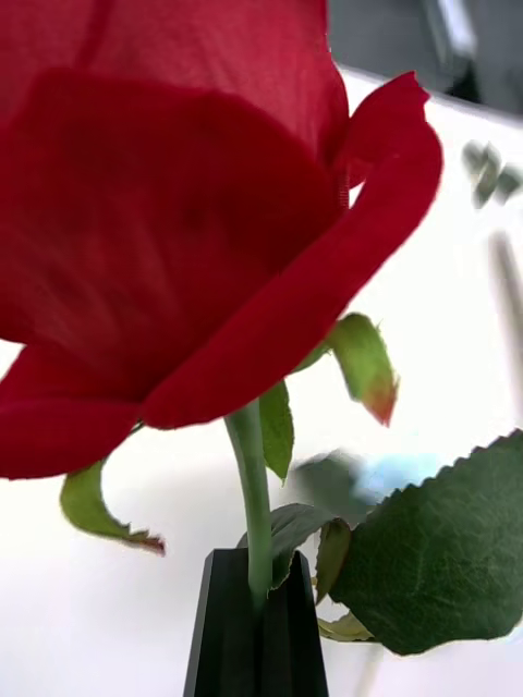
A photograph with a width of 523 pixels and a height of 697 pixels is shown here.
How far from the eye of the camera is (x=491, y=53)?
2.41 metres

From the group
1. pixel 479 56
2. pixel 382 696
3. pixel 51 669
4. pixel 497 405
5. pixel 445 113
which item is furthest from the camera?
pixel 479 56

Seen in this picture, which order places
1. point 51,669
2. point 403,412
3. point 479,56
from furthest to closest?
point 479,56 > point 403,412 > point 51,669

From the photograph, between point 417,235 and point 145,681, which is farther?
point 417,235

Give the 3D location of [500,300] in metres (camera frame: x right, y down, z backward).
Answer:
(0.297, -0.060, -0.522)

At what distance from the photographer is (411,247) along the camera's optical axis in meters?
0.47

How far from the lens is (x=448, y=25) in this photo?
209.4cm

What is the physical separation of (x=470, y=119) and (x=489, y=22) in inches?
103.30

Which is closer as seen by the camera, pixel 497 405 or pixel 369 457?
pixel 369 457

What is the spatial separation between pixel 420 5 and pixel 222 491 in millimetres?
2777

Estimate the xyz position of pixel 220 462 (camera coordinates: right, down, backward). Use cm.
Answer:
(-2.7, 8.1, -30.4)

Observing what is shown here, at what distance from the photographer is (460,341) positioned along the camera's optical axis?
465 millimetres

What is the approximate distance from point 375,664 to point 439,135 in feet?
1.93

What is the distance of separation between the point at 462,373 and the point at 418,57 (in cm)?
221.3

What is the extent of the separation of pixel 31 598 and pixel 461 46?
108.10 inches

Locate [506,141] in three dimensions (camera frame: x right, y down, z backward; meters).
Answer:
(0.374, -0.316, -0.640)

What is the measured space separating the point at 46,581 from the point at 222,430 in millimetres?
138

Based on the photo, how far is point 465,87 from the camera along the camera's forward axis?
1959 mm

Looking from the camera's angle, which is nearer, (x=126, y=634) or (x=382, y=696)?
(x=126, y=634)

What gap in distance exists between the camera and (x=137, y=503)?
0.27 metres

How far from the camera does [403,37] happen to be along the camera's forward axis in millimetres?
2016

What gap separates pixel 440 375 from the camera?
43.6 cm

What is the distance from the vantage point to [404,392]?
406 millimetres
